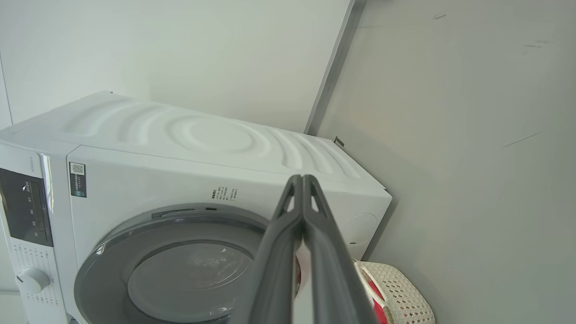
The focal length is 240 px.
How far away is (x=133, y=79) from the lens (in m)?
0.723

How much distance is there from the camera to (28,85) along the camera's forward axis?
0.678 metres

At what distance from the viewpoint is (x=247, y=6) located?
0.708 meters

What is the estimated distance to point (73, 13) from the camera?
0.624m

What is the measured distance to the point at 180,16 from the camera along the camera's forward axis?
2.238 feet

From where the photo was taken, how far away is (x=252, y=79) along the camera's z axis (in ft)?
2.646

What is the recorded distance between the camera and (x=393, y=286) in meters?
0.423

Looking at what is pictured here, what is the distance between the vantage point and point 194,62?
74.2 centimetres

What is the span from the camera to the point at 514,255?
34.3 cm
